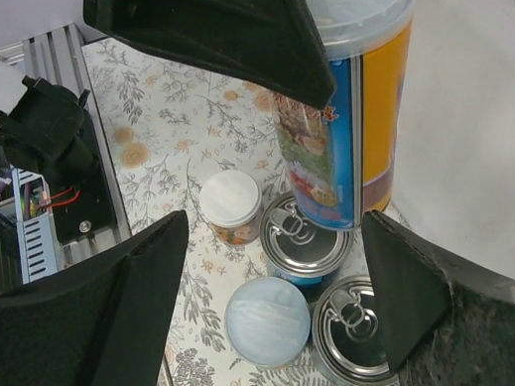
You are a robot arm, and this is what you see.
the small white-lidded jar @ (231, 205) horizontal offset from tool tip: 4.8 cm left
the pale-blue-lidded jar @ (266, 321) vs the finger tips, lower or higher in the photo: lower
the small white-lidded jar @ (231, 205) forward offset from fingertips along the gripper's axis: 15.0 cm
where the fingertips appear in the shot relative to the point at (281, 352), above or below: above
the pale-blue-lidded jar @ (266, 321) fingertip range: 21.7 cm
